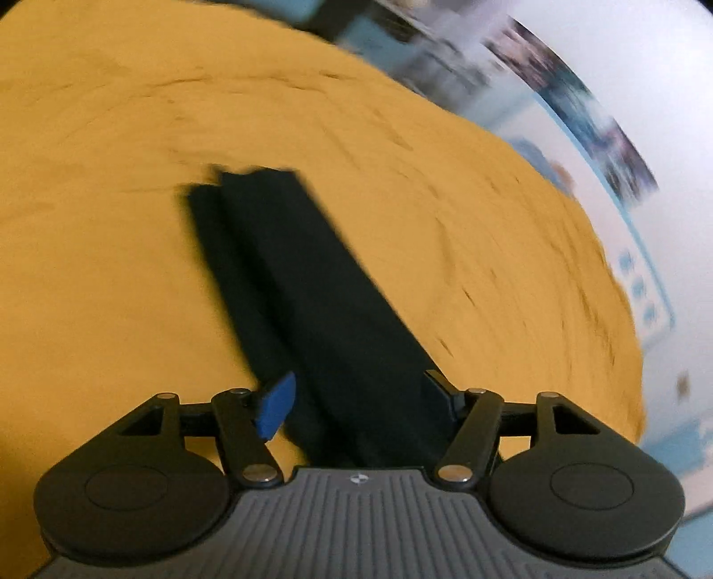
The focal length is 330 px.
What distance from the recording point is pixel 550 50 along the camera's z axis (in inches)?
50.83

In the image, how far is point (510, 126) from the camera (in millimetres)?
1607

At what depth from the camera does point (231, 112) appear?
28.4 cm

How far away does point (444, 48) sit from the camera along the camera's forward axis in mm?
1343

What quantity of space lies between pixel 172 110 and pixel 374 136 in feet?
0.992

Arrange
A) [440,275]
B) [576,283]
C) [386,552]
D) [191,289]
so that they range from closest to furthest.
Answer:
[386,552] < [191,289] < [440,275] < [576,283]

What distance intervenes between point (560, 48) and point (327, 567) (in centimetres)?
225.9

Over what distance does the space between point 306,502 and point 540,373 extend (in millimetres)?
544

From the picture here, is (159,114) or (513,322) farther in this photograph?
(513,322)

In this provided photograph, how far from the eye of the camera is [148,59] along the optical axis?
21.8 centimetres

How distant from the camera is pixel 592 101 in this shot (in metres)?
1.269

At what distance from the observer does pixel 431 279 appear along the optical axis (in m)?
0.381

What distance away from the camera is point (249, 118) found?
0.298 m

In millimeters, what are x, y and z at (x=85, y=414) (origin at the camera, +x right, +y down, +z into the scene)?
(-128, 56, 108)

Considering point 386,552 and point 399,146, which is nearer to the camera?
point 386,552

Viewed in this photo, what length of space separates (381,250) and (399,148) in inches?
9.82

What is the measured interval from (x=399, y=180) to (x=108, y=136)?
0.368 m

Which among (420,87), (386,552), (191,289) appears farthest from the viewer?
(420,87)

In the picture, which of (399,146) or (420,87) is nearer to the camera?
(399,146)

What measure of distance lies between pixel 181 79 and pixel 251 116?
9.1 centimetres

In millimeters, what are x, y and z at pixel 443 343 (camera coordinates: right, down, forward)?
(91, 51, 340)

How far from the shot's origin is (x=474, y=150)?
31.53 inches

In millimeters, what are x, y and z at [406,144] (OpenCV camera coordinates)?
(84, -255, 519)
